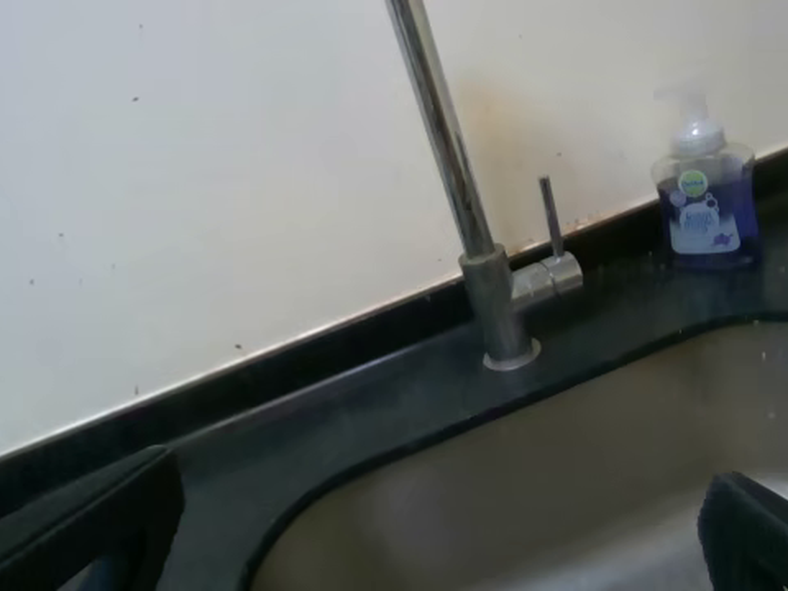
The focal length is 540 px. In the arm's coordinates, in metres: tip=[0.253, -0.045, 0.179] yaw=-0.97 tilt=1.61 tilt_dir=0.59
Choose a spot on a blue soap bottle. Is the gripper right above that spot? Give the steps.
Blue soap bottle: at (705, 201)
Spot straight below the gripper: below the picture
Offset right in the picture ~ 0.188 m
Offset up in the picture ~ 0.386 m
Picture right, in the arm's axes = (cos(yaw), sin(yaw)) = (cos(-0.97), sin(-0.97)) = (0.565, -0.825)
Picture up, in the arm's axes = (-sin(yaw), cos(yaw)) = (0.825, 0.565)
Move = offset right * picture right + offset up * picture up = 0.188 * (0.565, -0.825) + 0.386 * (0.825, 0.565) = (0.425, 0.063) m
Target = tip + move = (0.253, -0.045) + (0.425, 0.063) = (0.678, 0.018) m
Length of the move = sqrt(0.425**2 + 0.063**2) = 0.430 m
Lined up (within 0.02 m)? 0.430 >= 0.02, so no
